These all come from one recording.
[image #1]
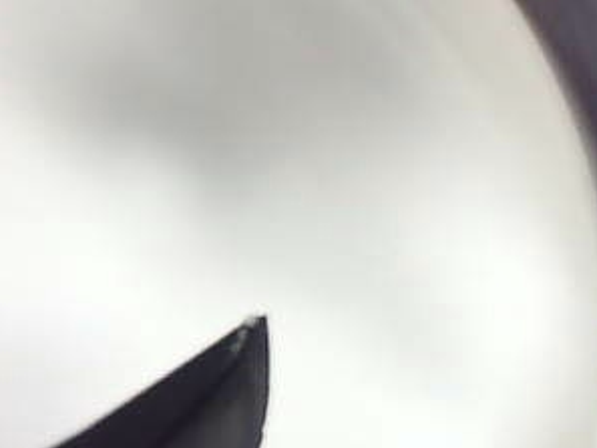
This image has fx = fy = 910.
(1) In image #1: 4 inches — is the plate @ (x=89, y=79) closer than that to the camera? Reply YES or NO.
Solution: NO.
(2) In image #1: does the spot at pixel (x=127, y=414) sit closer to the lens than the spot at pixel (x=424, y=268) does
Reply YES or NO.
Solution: YES.
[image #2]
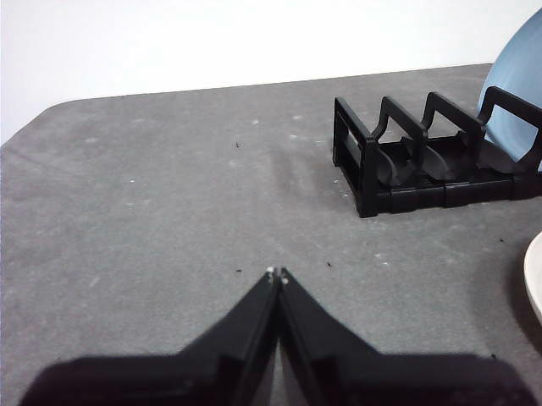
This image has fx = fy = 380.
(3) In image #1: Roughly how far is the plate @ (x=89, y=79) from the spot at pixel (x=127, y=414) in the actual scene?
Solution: 4.8 inches.
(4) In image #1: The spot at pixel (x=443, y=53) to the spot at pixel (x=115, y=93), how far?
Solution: 2.9 inches.
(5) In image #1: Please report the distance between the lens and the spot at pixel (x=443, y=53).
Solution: 6.6 inches.
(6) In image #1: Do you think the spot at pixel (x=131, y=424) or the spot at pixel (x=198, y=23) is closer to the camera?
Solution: The spot at pixel (x=131, y=424).
